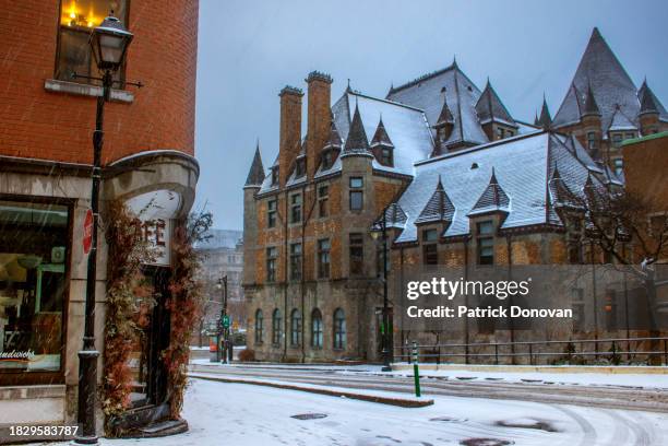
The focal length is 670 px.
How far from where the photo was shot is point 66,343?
9.84 meters

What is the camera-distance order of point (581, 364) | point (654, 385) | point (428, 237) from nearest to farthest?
point (654, 385) < point (581, 364) < point (428, 237)

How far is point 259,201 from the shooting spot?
50.0 m

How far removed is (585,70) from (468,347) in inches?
1666

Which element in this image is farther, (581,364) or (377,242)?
(377,242)

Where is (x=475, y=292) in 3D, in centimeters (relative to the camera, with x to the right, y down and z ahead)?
(734, 360, 3488)

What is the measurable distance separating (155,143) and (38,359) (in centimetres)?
377

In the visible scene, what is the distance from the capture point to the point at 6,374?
9555mm

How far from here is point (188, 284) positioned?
37.3 feet

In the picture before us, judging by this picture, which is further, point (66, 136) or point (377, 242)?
point (377, 242)

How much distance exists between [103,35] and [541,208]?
27201 mm

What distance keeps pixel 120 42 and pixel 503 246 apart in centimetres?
2720

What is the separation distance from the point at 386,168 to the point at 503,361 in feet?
49.8

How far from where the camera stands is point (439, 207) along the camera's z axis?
124 feet

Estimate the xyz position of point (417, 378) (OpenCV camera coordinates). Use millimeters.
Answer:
(1826, 3401, 14688)

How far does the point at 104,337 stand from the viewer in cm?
1000

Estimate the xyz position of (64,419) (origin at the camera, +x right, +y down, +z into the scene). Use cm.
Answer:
(-388, 282, 968)

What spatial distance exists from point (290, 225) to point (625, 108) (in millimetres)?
35656

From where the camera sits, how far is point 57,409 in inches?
380

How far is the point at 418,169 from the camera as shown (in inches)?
1743

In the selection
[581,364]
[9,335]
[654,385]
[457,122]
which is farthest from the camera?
[457,122]

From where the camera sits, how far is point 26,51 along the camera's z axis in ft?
33.1

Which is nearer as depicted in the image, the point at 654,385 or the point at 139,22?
the point at 139,22
